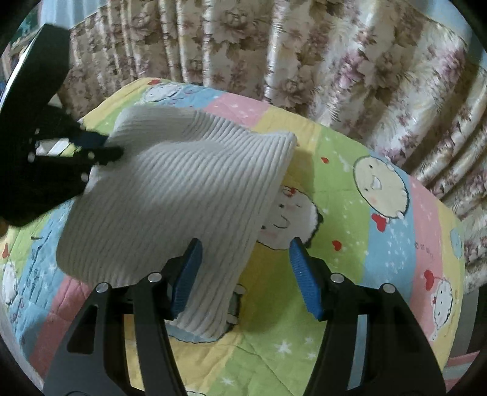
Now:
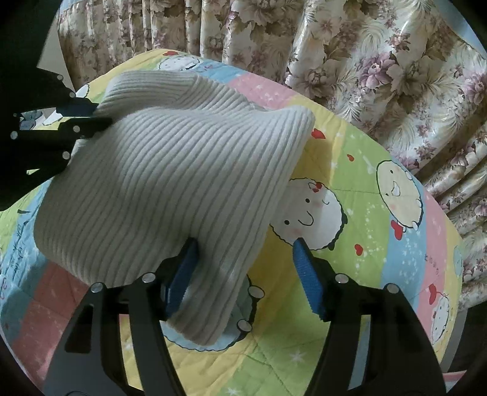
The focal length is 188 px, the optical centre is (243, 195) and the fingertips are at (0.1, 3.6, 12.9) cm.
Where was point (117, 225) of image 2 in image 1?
[129, 240]
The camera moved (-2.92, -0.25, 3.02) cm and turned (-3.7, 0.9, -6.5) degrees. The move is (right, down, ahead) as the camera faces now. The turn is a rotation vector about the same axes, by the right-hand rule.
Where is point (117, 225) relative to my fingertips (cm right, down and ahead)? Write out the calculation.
Match in image 1: (129, 240)
Lens distortion: too large to triangulate
Estimated depth ≈ 11.1 cm
Right of the camera ≈ -9.0 cm
Down from the camera ≈ 2.2 cm
Offset = (right, down, depth) − fingertips = (-9.0, 2.2, 11.1) − (0.1, 3.6, 12.9) = (-9.1, -1.4, -1.8) cm
Is that point where the fingertips would close? no
